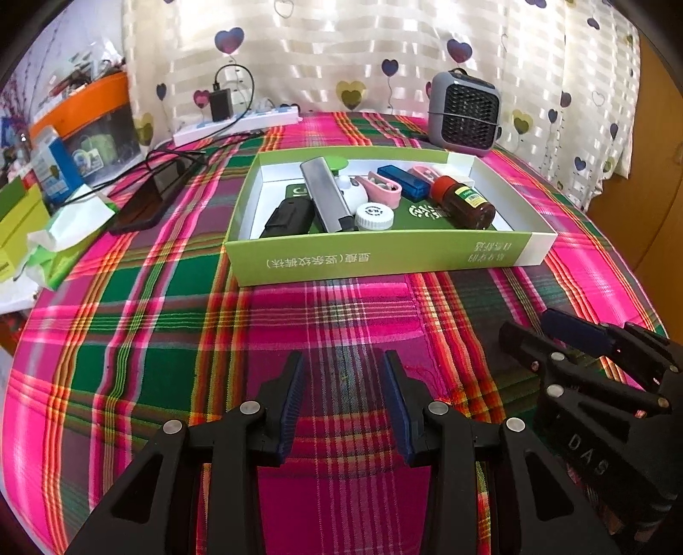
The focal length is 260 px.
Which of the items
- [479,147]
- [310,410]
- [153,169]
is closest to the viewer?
[310,410]

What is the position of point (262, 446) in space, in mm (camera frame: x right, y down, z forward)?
(-23, 46, 65)

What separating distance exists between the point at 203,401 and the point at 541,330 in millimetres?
208

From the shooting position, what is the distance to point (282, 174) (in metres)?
0.242

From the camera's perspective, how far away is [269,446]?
6.5 centimetres

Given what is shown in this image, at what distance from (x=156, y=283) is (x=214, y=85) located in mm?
451

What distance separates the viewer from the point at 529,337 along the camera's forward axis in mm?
109

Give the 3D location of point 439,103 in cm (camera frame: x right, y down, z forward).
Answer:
(14.1, -26.7, 28.8)

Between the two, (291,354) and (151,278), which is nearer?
(291,354)

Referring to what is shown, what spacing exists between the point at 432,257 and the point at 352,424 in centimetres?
10.7

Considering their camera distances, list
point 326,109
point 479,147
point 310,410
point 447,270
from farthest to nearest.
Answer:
point 326,109, point 479,147, point 447,270, point 310,410

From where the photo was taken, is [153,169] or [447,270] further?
[153,169]

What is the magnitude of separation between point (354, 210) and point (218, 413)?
0.168 metres

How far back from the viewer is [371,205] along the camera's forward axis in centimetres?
18.2

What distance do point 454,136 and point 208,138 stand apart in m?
0.431

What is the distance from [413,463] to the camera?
6.5 centimetres

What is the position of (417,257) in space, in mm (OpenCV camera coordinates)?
(46, -20, 154)

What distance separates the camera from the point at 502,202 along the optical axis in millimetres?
216

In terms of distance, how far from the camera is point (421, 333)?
0.139 meters

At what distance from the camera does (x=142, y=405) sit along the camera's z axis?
10.2cm

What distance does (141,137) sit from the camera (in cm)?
35.0

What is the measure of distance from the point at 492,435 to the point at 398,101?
0.646 m

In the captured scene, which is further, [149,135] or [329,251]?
[149,135]
